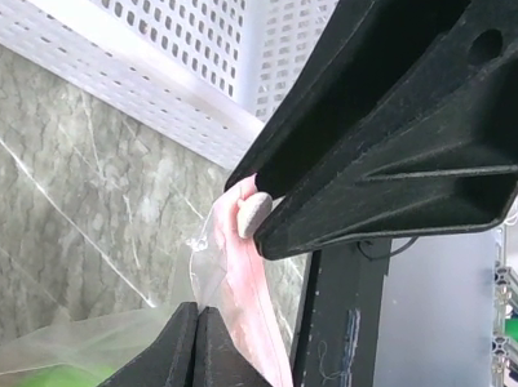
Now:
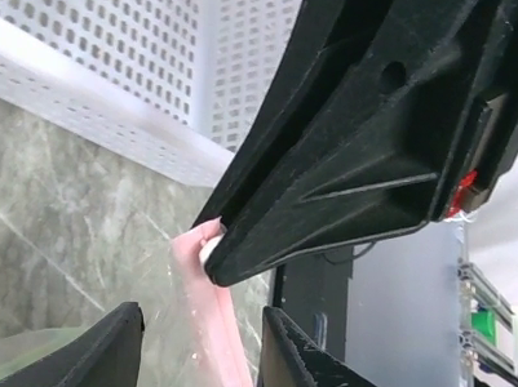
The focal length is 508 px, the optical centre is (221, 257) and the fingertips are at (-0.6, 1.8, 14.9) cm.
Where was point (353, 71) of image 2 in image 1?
[441, 39]
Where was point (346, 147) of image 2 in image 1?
[423, 122]
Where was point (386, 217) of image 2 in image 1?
[455, 210]
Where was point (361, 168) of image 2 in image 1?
[434, 151]
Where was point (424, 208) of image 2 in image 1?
[498, 205]
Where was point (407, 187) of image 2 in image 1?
[483, 178]
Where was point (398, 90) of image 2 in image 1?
[491, 62]
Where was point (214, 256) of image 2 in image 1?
[265, 225]
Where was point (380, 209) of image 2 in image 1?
[449, 201]
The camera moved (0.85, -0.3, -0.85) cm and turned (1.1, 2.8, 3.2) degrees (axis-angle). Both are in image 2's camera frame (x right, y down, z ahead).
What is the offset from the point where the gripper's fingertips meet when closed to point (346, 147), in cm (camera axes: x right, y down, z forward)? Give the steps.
Match in image 1: (423, 122)
Lens distortion: small
Corrected for the turn = (423, 122) rotated by (-1.1, -2.8, -3.2) degrees = (387, 125)
Disparity in x = 387 − 346 = 41 px
Pixels from centre = 387 − 221 = 166 px
Depth = (focal length × move right − pixels from centre × move ahead) ÷ disparity = (508 × 0.85 − 166 × (-0.85)) ÷ 41 = (431.8 − (-141.1)) ÷ 41 = 572.9 ÷ 41 = 14.0 cm
Right of the camera = (x − centre x) × depth ÷ focal length = (346 − 221) × 14.0 ÷ 508 = 3.4 cm
Down from the camera = (y − centre y) × depth ÷ focal length = (147 − 257) × 14.0 ÷ 508 = -3.0 cm
Offset = (right, down, depth) − fingertips = (3.4, -3.0, 14.0) − (-0.6, 1.8, 14.9) = (4.0, -4.8, -0.9) cm
Between the fingers? no
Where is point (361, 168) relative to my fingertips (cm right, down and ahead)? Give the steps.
Match in image 1: (434, 151)
Lens distortion: small
Corrected for the turn = (434, 151) rotated by (-1.1, -2.8, -3.2) degrees = (399, 152)
Disparity in x = 399 − 361 = 38 px
Pixels from centre = 399 − 221 = 178 px
Depth = (focal length × move right − pixels from centre × move ahead) ÷ disparity = (508 × 0.85 − 178 × (-0.85)) ÷ 38 = (431.8 − (-151.3)) ÷ 38 = 583.1 ÷ 38 = 15.3 cm
Right of the camera = (x − centre x) × depth ÷ focal length = (361 − 221) × 15.3 ÷ 508 = 4.2 cm
Down from the camera = (y − centre y) × depth ÷ focal length = (168 − 257) × 15.3 ÷ 508 = -2.7 cm
Offset = (right, down, depth) − fingertips = (4.2, -2.7, 15.3) − (-0.6, 1.8, 14.9) = (4.8, -4.5, 0.4) cm
Between the fingers? no
